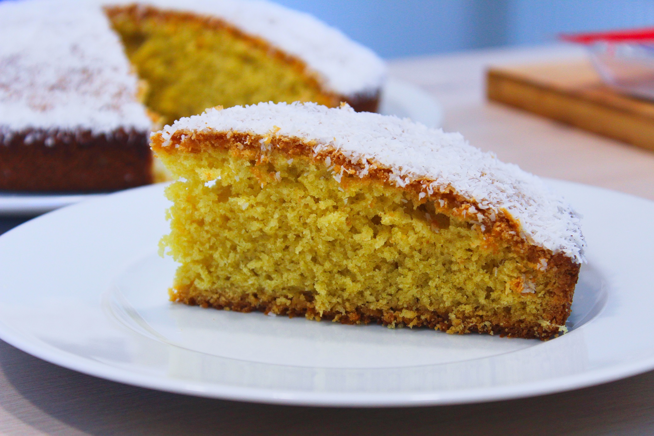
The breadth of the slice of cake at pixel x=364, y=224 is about 2.3 inches.
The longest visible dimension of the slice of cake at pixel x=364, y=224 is 4.5 inches.
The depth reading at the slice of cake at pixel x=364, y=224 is 11.5 inches.
